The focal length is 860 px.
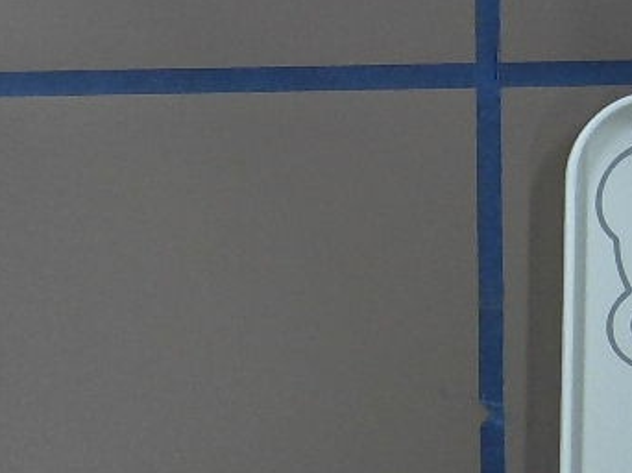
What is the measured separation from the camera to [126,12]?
0.339 meters

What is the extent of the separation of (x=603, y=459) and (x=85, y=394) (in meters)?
0.210

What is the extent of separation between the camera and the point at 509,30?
0.338m

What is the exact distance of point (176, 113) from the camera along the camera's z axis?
1.122 feet

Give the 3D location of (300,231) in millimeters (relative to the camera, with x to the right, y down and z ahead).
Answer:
(-6, -2, 345)

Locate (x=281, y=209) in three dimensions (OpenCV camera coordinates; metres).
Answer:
(-0.014, -0.011, 0.344)

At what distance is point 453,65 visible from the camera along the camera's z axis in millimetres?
339

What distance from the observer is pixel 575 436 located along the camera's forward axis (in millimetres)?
347

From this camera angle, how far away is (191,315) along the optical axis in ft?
1.142

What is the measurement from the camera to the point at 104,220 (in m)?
0.346

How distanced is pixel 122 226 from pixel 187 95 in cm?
5.9

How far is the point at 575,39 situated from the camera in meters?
0.338

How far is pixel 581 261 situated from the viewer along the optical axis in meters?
0.342

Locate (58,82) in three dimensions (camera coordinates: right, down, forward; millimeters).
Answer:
(-103, -62, 342)

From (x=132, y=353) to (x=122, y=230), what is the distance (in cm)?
5.0

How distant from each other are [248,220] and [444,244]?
7.9 centimetres

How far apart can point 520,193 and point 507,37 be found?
0.062 metres

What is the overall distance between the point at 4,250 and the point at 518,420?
0.218 m
